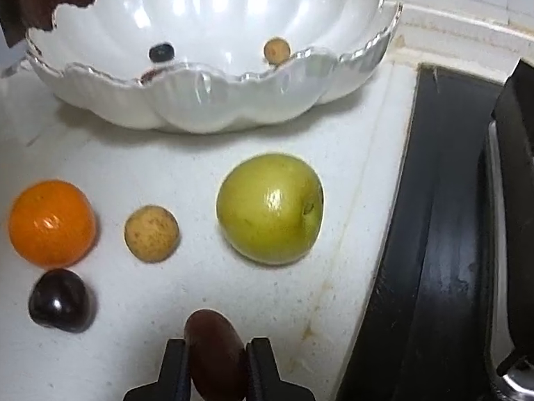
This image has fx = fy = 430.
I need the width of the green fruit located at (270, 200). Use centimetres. around 4.5 centimetres
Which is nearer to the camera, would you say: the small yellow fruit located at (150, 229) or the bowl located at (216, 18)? the small yellow fruit
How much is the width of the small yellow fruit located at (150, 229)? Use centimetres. around 2.5 centimetres
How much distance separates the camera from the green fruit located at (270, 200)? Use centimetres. around 16.9 centimetres
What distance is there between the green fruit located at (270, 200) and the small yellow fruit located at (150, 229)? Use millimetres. around 58 millimetres
